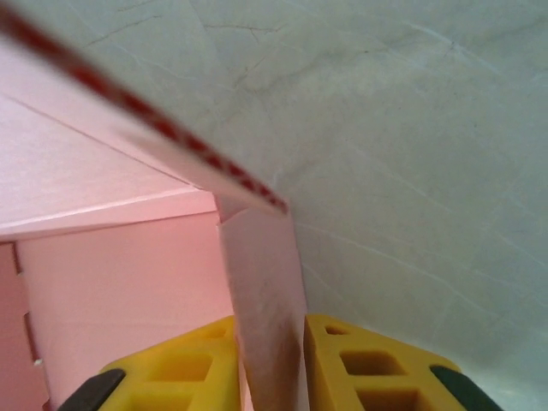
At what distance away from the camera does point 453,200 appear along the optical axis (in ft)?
0.289

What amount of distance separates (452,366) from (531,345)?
0.129 feet

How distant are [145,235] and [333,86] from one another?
3.32 inches

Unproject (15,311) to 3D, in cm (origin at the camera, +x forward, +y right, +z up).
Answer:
(14.9, -11.4, -4.7)

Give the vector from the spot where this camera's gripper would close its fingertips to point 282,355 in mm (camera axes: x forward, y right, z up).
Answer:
(-9, 2, -2)

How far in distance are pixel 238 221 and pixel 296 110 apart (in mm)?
47

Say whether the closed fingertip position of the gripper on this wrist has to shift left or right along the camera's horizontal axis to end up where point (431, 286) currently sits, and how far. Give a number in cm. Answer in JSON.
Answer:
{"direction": "right", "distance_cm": 4.4}

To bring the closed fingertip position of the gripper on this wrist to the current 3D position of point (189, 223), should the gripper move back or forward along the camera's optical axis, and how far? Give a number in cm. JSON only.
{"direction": "forward", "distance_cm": 2.4}

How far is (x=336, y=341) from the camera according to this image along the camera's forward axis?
0.073 m

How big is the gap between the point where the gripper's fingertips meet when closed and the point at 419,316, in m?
0.042

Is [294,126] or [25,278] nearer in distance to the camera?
[294,126]

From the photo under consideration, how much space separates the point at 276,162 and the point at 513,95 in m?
0.064

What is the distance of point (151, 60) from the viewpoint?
0.122 m

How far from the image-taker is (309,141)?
0.334 ft

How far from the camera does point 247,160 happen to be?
0.111 metres

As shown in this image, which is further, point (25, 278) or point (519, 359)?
point (25, 278)

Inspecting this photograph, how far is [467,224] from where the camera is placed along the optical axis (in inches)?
3.45

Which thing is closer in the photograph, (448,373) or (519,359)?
(448,373)

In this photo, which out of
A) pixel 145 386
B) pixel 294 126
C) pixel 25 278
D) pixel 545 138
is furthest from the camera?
pixel 25 278

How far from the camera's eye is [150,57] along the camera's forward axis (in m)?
0.122

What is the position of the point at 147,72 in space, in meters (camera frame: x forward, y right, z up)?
(0.123, -0.045, 0.049)

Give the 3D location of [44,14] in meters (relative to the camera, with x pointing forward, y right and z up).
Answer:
(0.141, -0.095, 0.081)

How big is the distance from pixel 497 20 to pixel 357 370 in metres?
0.088

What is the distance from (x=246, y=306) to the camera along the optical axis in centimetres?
7.3

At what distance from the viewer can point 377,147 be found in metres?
0.094

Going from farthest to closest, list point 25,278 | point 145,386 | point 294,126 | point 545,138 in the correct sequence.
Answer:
point 25,278, point 294,126, point 545,138, point 145,386
